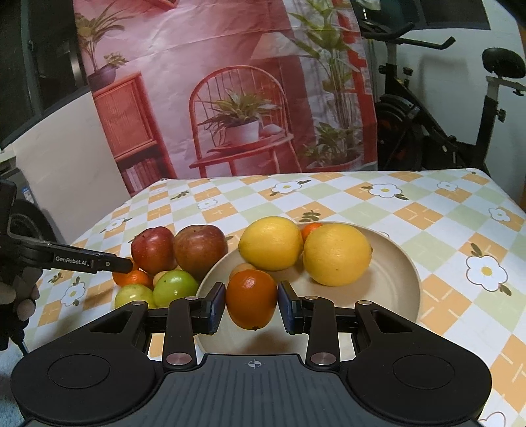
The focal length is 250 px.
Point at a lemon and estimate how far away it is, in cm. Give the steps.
Location: (271, 243)
Opposite edges: (270, 216), (270, 270)
Apparent size = 270 − 216 = 54 px
Actual size ≈ 5.4 cm
Distance from the camera = focal length × actual size / apparent size = 250 × 5.4 / 54 = 25.0 cm
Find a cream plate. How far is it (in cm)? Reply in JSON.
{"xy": [390, 282], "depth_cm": 18.9}
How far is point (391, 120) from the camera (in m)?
1.068
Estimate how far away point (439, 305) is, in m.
0.162
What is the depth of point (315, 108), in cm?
99.5
